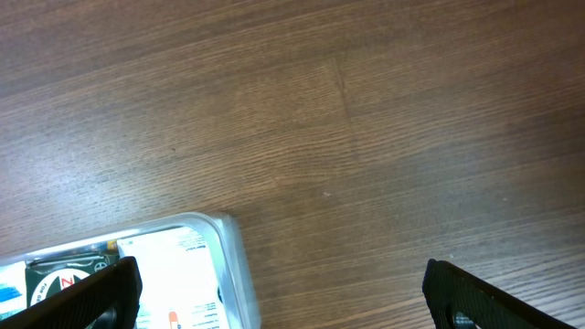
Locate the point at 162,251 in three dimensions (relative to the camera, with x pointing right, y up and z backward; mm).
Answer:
(-93, -64, -215)

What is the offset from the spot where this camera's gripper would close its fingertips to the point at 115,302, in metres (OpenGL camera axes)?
(-0.047, -0.003, 0.015)

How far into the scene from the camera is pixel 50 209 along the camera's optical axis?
0.867 ft

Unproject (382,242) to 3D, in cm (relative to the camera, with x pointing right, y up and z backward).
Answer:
(8.1, -6.9, -25.7)

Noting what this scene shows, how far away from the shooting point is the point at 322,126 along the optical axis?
262 mm

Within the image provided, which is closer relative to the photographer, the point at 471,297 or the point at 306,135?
the point at 471,297

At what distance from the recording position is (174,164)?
0.264 m

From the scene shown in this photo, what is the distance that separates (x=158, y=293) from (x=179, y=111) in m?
0.151

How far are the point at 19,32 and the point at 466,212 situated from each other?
436 mm

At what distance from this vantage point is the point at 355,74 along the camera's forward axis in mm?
264

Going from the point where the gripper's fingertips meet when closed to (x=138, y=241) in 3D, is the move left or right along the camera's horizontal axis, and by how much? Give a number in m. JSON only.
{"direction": "left", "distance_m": 0.111}

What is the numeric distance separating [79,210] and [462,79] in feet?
1.190

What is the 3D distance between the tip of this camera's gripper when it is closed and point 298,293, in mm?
180

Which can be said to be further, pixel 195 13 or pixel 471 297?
pixel 195 13

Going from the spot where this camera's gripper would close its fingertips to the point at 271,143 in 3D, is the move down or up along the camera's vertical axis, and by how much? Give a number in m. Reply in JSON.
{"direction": "up", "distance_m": 0.052}

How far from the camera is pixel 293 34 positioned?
0.267 meters

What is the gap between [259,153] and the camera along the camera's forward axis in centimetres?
26.3

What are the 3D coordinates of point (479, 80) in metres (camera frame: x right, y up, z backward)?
(0.169, 0.073, -0.262)

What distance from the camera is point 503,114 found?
0.853ft

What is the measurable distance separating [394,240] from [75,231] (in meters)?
0.283

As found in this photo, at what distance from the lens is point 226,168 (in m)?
0.263

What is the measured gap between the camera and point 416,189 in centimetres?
25.9

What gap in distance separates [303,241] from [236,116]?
12.5 centimetres

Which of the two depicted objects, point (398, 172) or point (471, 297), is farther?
point (398, 172)

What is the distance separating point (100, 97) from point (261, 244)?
0.198 metres
